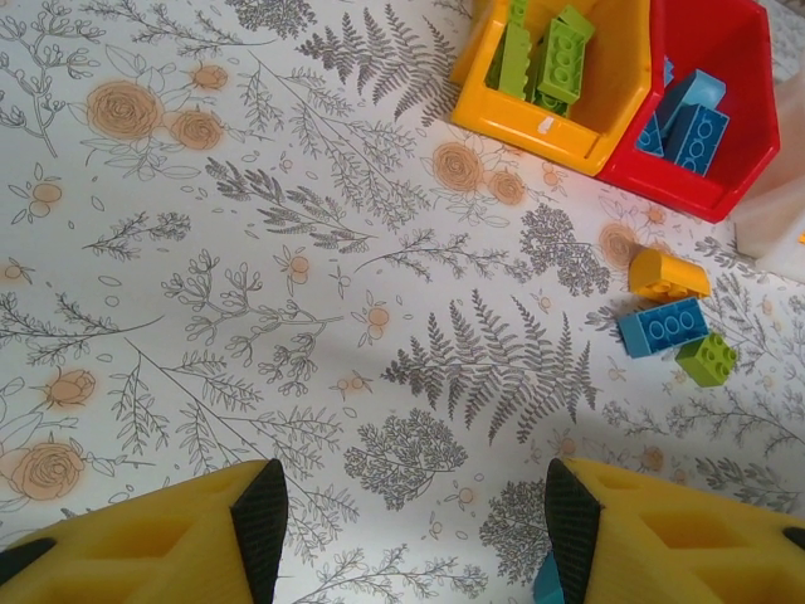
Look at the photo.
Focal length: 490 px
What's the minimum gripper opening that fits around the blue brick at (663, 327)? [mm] 30 millimetres
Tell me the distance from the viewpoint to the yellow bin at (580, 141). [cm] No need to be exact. 35 centimetres
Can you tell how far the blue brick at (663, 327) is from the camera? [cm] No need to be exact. 36 centimetres
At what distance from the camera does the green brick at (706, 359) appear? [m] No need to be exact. 0.36 metres
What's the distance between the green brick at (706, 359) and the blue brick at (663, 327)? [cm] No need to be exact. 4 centimetres
